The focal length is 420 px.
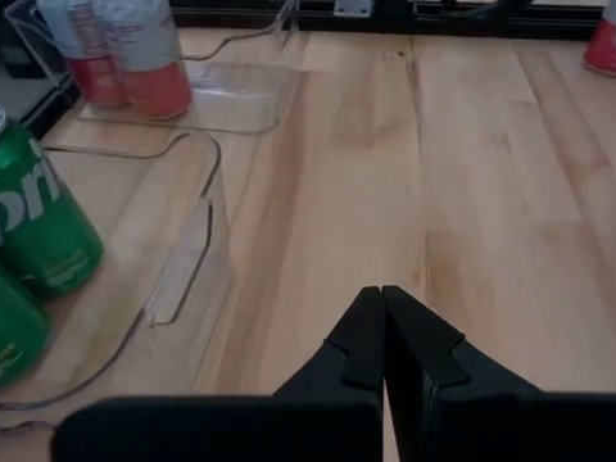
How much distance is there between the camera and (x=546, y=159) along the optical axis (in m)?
0.390

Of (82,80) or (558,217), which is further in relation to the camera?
(82,80)

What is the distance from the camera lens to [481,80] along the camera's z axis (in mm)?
494

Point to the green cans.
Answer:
(0,257)

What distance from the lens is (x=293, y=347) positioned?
10.87 inches

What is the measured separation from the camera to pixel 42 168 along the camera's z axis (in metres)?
0.272

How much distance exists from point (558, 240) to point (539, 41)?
37.8cm

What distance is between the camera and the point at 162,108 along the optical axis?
0.446 metres

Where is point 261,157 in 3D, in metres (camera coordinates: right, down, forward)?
(-0.045, -0.072, 0.412)

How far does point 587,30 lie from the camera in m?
0.548

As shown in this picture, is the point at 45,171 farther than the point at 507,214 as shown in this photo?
No

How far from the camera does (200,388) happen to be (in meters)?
0.262

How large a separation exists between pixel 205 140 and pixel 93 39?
0.139m

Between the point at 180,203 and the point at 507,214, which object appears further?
the point at 180,203

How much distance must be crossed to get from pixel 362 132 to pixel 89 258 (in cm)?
27.6

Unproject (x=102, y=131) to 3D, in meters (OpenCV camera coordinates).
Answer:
(-0.215, -0.104, 0.451)

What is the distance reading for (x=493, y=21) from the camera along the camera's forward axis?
1.843 ft

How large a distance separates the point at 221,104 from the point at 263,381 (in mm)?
327
